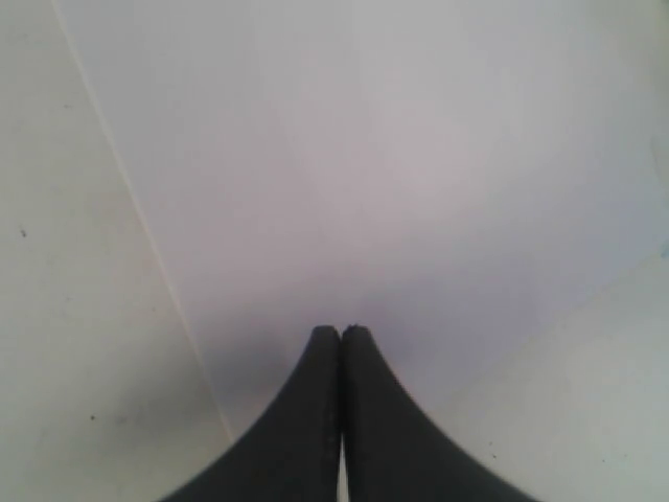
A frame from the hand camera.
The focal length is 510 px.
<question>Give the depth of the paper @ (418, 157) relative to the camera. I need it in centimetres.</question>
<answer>Approximately 15.1 cm.</answer>
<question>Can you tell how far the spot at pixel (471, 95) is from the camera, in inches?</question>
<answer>It's about 6.4 in away.</answer>
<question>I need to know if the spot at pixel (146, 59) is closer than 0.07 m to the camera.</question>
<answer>No.</answer>
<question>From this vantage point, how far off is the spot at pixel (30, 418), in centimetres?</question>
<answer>About 10.0 cm.</answer>
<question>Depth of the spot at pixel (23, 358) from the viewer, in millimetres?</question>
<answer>It's about 100 mm away.</answer>
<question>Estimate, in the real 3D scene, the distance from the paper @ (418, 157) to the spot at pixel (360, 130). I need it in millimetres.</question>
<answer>Looks like 21 mm.</answer>
